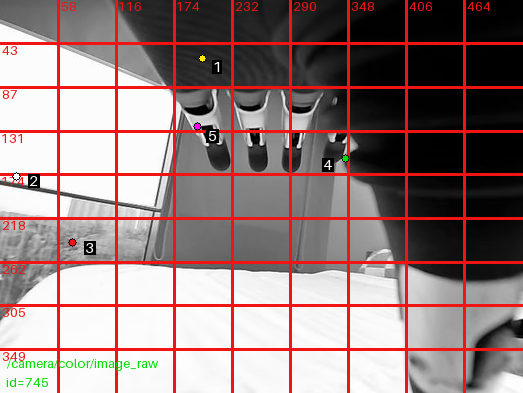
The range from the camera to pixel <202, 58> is 7.3 cm.
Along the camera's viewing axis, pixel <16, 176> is 118.5 cm out.
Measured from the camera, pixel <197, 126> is 13.6 cm away.
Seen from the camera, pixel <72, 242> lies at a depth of 129.8 cm.
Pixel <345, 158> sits 6.9 cm from the camera.
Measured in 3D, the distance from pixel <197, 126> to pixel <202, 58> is 6.5 cm.
